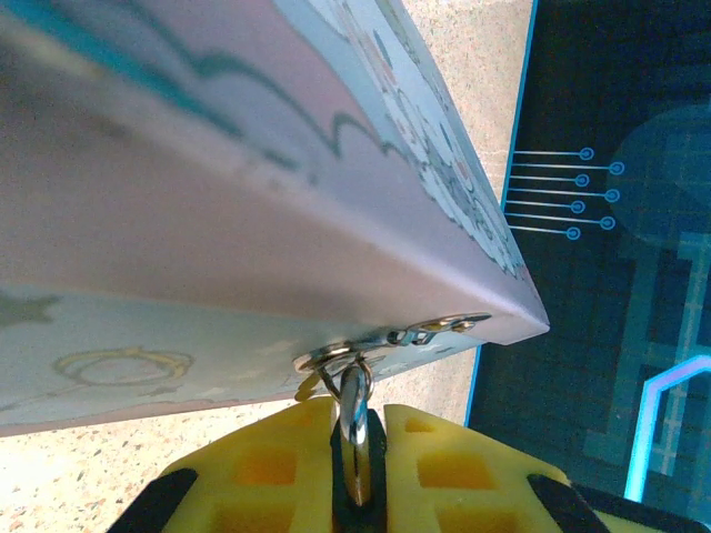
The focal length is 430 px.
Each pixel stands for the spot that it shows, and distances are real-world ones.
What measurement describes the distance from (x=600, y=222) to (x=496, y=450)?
59.9cm

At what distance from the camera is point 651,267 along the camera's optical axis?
1.784 ft

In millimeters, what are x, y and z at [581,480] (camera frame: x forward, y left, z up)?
(567, -300, -284)

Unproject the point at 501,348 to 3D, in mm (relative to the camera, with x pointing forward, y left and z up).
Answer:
(631, -214, -120)

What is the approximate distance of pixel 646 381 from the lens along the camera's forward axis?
53.8 centimetres

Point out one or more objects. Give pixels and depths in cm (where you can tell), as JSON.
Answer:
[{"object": "tin", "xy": [223, 222]}, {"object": "padlock", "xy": [353, 414], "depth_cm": 6.5}]

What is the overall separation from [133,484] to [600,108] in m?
0.666

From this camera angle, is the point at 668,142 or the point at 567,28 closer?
the point at 668,142

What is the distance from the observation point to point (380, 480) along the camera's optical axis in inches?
2.39

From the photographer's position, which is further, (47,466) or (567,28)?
(567,28)

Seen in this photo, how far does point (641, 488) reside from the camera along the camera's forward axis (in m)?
0.534

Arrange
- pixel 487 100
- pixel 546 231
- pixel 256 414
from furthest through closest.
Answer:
pixel 546 231 > pixel 487 100 > pixel 256 414

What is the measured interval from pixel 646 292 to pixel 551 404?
192 millimetres

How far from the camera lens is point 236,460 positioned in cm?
6.8

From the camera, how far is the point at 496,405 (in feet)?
2.064

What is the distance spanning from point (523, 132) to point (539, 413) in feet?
1.327

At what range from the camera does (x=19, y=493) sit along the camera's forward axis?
0.132 meters

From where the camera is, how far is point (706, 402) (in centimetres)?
50.8
